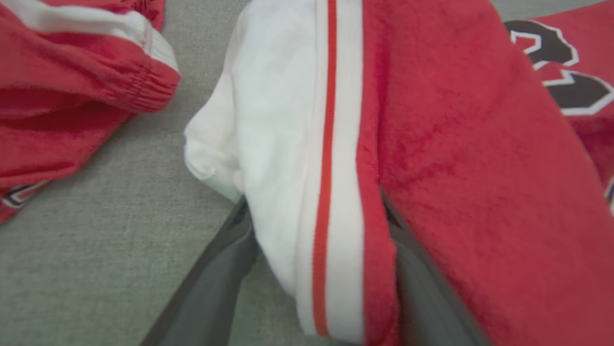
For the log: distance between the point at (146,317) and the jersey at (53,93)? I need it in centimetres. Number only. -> 8.5
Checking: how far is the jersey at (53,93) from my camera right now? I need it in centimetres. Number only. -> 9.7
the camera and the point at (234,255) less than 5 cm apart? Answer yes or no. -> No
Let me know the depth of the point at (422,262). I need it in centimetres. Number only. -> 6.9
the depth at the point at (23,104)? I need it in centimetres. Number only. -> 9.6
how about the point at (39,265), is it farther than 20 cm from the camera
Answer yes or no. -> No
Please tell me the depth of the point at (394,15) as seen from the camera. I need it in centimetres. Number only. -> 10.2
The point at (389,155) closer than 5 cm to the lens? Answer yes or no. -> No
